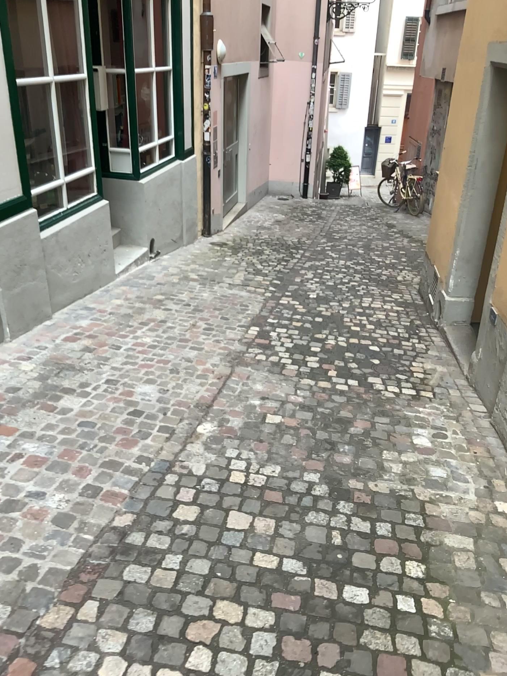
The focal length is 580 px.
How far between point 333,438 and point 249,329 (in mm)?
1550

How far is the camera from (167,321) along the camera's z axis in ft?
14.7

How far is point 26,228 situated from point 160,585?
2770mm

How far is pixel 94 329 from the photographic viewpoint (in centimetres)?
422

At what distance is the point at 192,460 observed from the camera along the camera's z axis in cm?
283

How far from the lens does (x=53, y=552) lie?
217 centimetres

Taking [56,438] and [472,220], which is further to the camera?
[472,220]

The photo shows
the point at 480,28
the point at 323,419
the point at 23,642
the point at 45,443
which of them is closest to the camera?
the point at 23,642

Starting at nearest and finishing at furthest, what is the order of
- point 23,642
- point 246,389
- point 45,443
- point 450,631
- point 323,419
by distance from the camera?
point 23,642 < point 450,631 < point 45,443 < point 323,419 < point 246,389

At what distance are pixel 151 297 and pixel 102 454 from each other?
229 cm

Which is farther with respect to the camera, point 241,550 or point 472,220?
point 472,220

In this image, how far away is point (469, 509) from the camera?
2.59 metres

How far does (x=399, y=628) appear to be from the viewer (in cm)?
194

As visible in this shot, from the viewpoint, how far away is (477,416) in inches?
135

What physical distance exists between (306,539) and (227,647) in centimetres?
63

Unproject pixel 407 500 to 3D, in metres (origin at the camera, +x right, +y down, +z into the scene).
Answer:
(0.69, 0.73, 2.62)

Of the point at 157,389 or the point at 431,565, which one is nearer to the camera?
the point at 431,565

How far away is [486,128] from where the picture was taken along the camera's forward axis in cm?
422

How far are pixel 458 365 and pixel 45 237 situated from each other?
125 inches

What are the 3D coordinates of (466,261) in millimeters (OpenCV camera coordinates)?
(1718, -614, 4654)

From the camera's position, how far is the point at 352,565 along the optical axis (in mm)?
2214

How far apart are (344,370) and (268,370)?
1.73 feet

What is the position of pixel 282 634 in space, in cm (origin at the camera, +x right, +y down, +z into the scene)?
(9, 95, 188)
